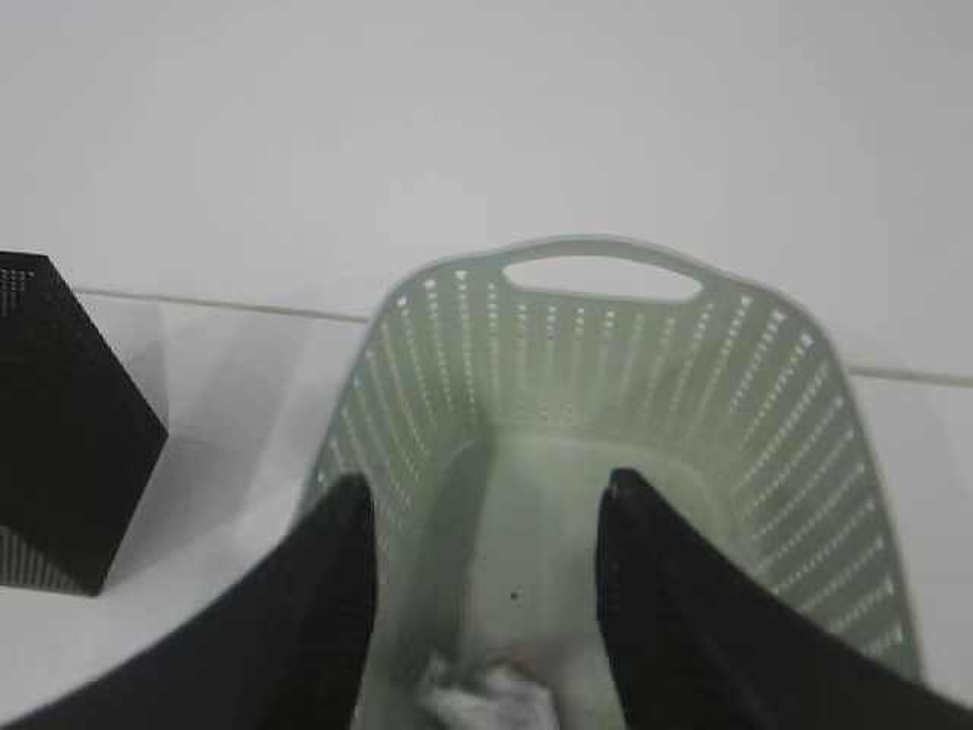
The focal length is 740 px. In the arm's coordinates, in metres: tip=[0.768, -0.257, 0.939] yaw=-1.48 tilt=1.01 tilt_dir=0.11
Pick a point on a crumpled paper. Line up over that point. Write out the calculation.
Crumpled paper: pixel (487, 703)
Spot straight below the gripper: (488, 668)
Error right in the image ~ -0.001 m
Error up in the image ~ -0.010 m
Image right, in the arm's axes = (cos(yaw), sin(yaw)) = (cos(-1.48), sin(-1.48)) = (0.091, -0.996)
Image up, in the arm's axes = (-sin(yaw), cos(yaw)) = (0.996, 0.091)
Move = error right * image right + error up * image up = -0.001 * (0.091, -0.996) + (-0.010) * (0.996, 0.091) = (-0.010, 0.000) m
Target = tip + move = (0.768, -0.257) + (-0.010, 0.000) = (0.758, -0.257) m
Length of the move = sqrt((-0.010)**2 + 0.000**2) = 0.010 m
Lined up already (within 0.02 m)? 0.010 < 0.02, so yes
